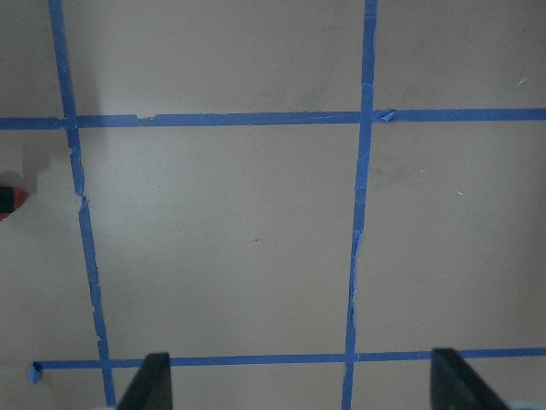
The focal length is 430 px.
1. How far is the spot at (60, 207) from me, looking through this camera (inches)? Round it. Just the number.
15
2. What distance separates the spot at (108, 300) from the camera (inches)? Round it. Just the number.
16
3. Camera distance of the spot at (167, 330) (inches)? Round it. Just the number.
16
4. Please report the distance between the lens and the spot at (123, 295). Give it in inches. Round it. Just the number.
16
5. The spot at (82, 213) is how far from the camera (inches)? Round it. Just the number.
15
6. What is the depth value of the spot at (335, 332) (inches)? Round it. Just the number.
17
